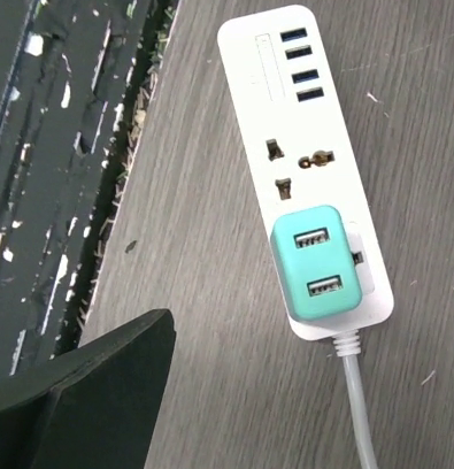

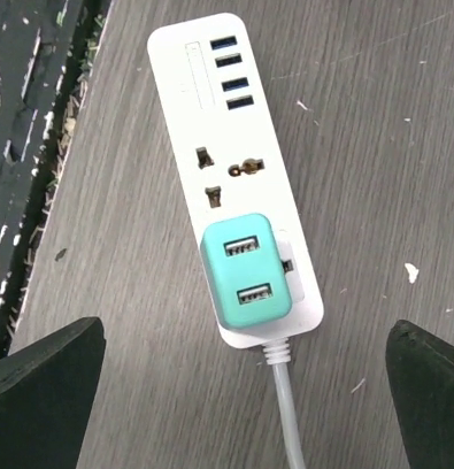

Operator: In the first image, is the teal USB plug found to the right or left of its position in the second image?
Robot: right
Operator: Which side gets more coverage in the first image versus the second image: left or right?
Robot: left
